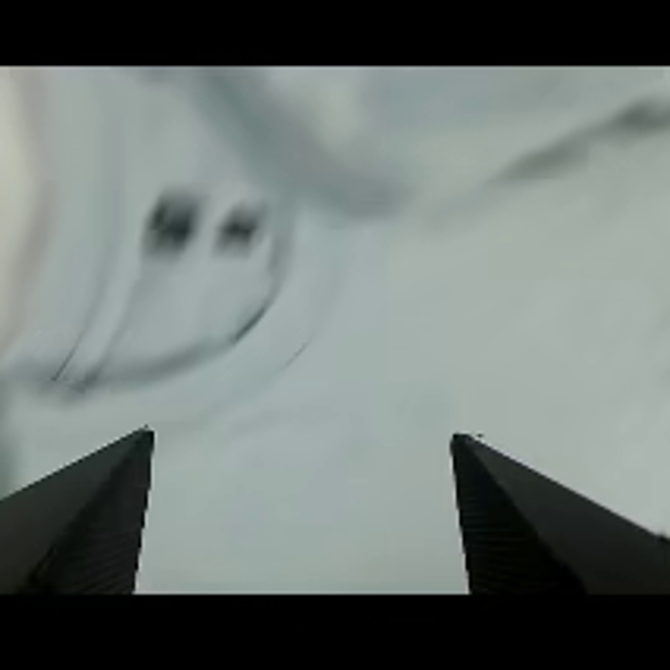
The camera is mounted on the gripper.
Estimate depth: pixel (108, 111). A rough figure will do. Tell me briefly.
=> Around 25 cm.
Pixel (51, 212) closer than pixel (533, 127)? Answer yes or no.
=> yes
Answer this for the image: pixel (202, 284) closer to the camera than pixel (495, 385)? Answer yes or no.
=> yes
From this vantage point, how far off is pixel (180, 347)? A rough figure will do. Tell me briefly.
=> I'd say 29 cm.
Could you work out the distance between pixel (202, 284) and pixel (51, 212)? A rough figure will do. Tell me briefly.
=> 6 cm
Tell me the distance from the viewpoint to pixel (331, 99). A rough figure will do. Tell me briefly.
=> That's 29 cm.
